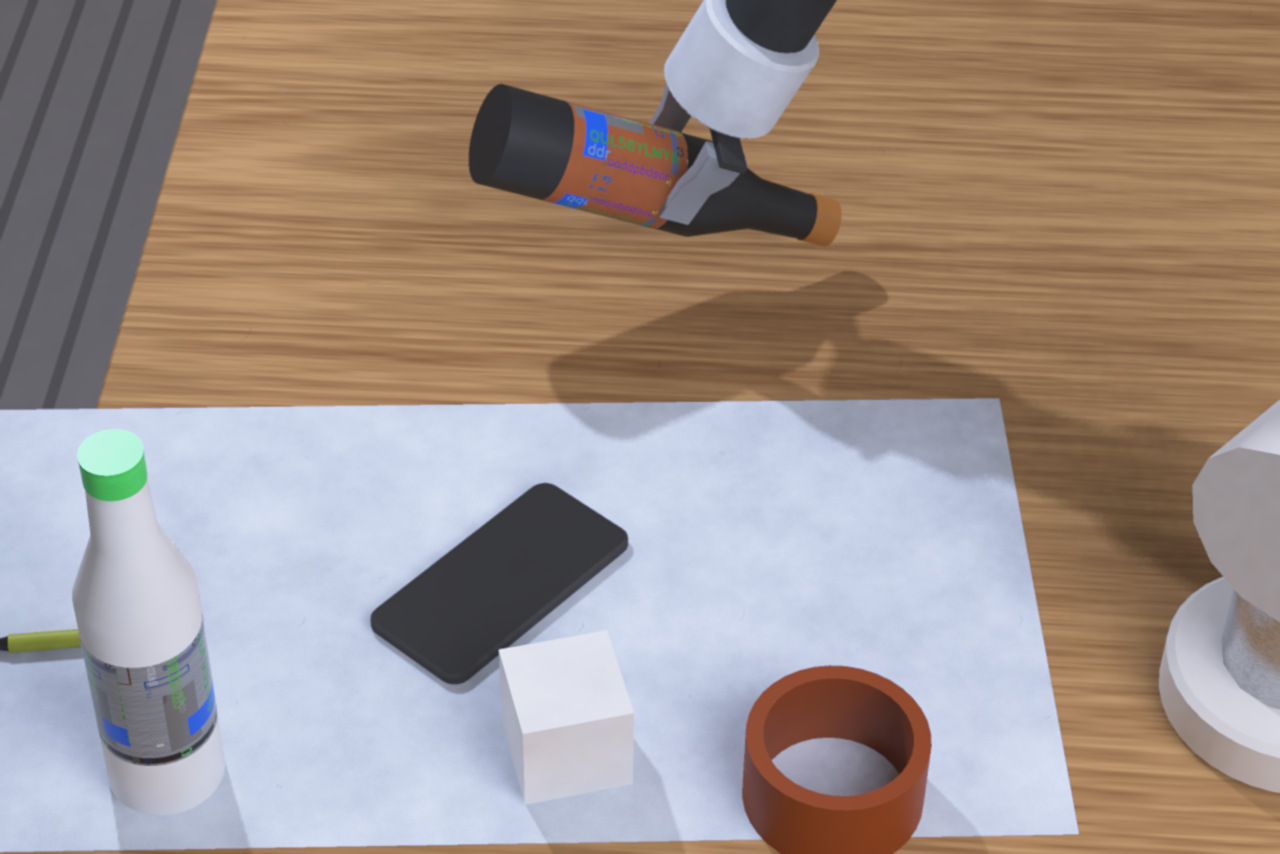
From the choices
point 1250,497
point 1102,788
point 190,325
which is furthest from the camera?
point 190,325

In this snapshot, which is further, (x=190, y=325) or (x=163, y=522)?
(x=190, y=325)

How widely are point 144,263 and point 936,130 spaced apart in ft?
1.73

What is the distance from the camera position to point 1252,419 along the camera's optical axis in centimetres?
158.2

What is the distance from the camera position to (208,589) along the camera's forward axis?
147.4 centimetres

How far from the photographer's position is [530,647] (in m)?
1.37

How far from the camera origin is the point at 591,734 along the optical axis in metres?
1.34

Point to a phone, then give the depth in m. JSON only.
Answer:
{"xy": [498, 583], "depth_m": 1.469}

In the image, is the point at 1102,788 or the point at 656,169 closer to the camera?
the point at 1102,788

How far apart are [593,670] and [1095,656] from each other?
0.933ft

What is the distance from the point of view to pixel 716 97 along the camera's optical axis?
1.51m

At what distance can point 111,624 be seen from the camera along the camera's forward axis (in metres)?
1.26

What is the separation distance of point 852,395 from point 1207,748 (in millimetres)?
325

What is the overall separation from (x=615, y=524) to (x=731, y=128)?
0.776ft

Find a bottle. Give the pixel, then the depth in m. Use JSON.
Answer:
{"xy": [625, 170], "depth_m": 1.557}

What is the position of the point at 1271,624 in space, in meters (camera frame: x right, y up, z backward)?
(0.318, -0.099, -1.344)

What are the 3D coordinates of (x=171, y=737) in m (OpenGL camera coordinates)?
(-0.232, -0.154, -1.323)

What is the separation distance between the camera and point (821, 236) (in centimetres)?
163.7

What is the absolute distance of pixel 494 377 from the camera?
1600 mm
